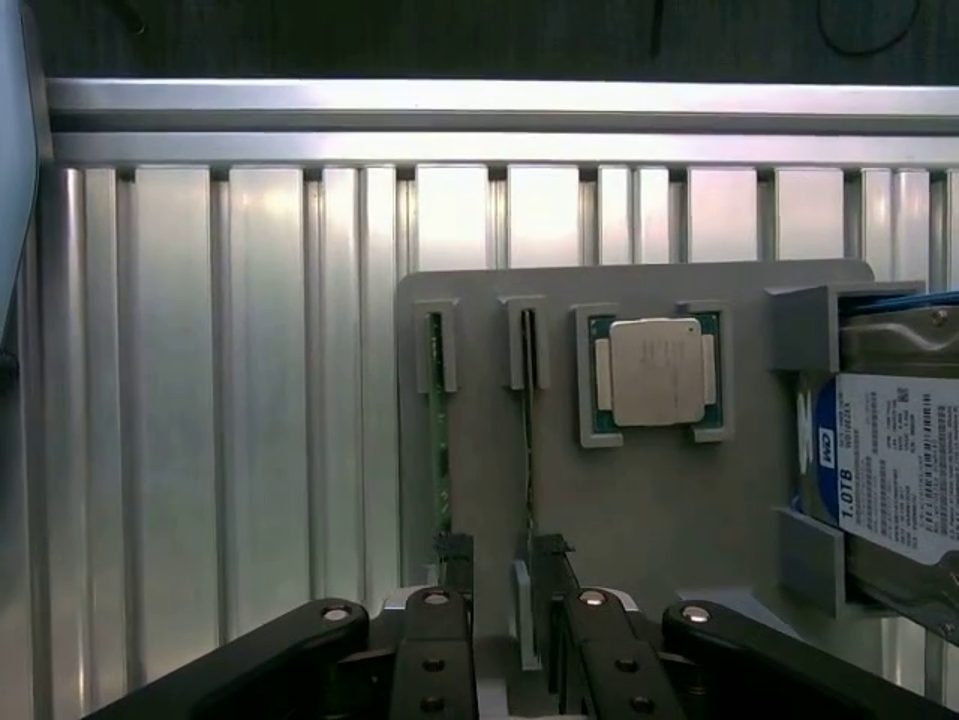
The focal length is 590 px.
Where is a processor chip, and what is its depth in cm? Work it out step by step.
Location: (657, 359)
Edges: (655, 318), (660, 425)
Apparent span = √((660 - 655)² + (425 - 318)²) = 107 px
Physical span ≈ 4.3 cm
Distance = focal length × physical span / apparent span = 590 × 4.3 / 107 = 23.7 cm
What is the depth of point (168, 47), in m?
1.078
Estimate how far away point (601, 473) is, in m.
0.251
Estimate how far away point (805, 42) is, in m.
1.144
